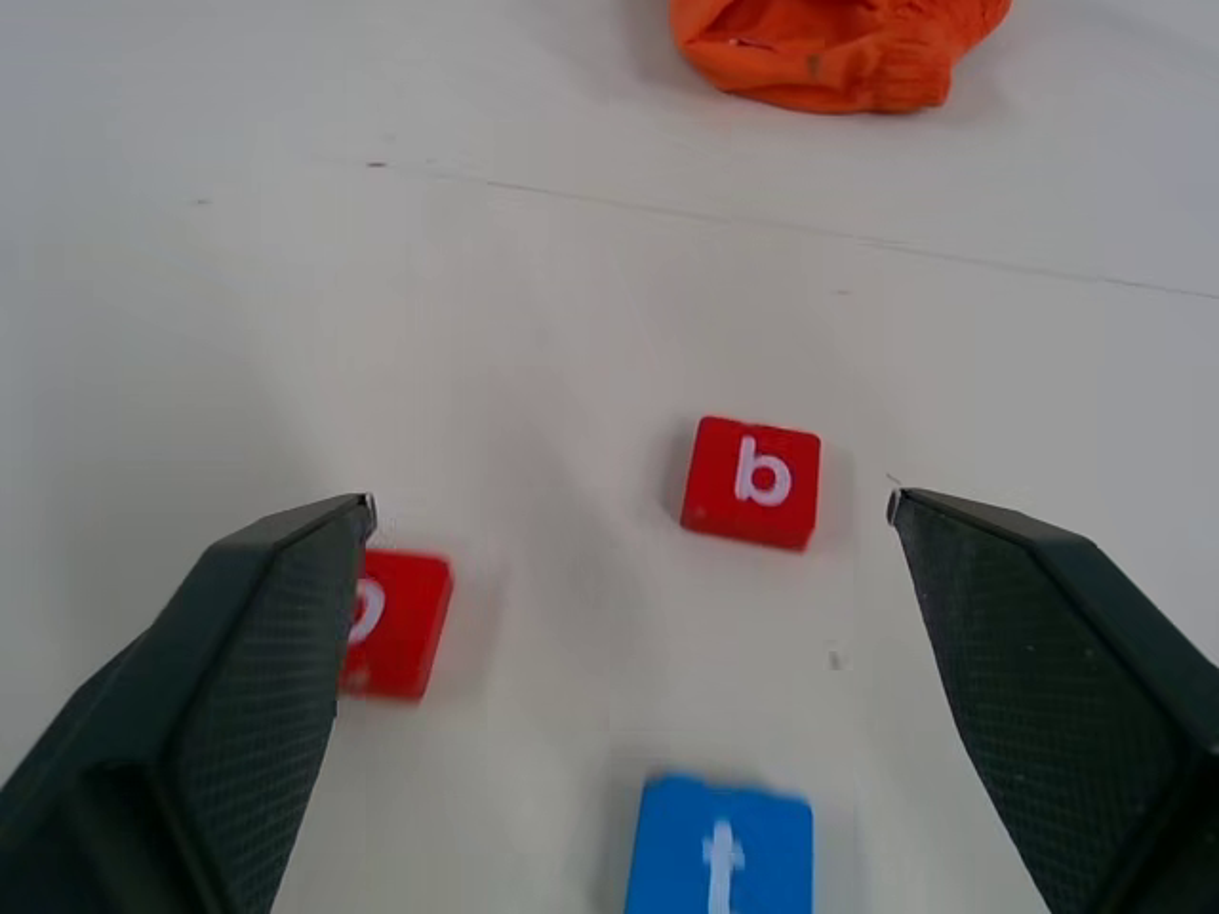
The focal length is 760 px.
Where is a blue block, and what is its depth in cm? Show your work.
Location: (717, 848)
Edge pixels: (635, 844), (812, 844)
Span in the image = 812 − 635 = 177 px
Real span ≈ 3.2 cm
Distance from the camera = focal length × real span ÷ span in the image = 760 × 3.2 ÷ 177 = 13.7 cm
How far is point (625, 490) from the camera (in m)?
0.20
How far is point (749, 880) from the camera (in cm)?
13.1
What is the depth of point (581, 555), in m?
0.18
